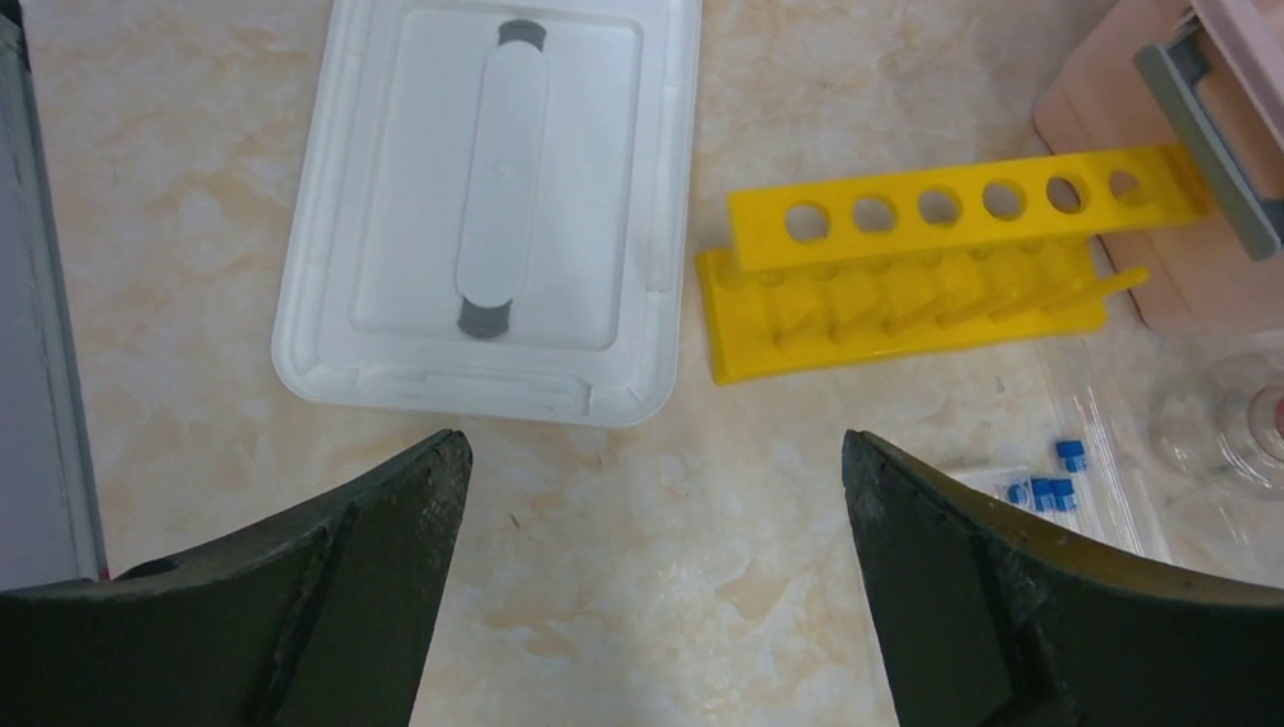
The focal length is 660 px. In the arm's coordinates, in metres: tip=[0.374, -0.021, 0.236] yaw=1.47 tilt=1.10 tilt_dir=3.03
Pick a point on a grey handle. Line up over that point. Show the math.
Grey handle: at (1169, 64)
Going straight down, the gripper lands at: (647, 488)
Error right in the picture ~ 0.228 m
Error up in the picture ~ 0.178 m
Picture right, in the arm's axes = (cos(yaw), sin(yaw)) = (cos(1.47), sin(1.47)) = (0.101, 0.995)
Picture up, in the arm's axes = (-sin(yaw), cos(yaw)) = (-0.995, 0.101)
Move = error right * picture right + error up * picture up = 0.228 * (0.101, 0.995) + 0.178 * (-0.995, 0.101) = (-0.154, 0.245) m
Goal = tip + move = (0.374, -0.021) + (-0.154, 0.245) = (0.220, 0.224) m
Distance to move = sqrt((-0.154)**2 + 0.245**2) = 0.289 m
Already lined up (within 0.02 m)? 0.289 >= 0.02, so no
